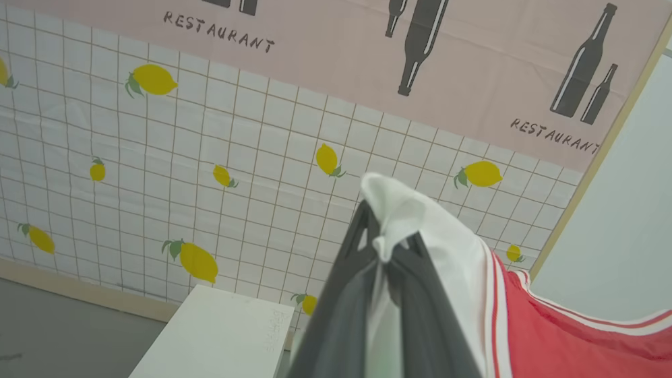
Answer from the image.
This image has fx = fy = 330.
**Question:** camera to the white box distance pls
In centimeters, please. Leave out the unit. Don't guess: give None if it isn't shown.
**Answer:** 59.4

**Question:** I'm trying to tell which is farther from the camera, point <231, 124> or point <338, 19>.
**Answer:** point <231, 124>

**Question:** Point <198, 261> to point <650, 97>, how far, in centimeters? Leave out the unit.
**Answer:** 106.2

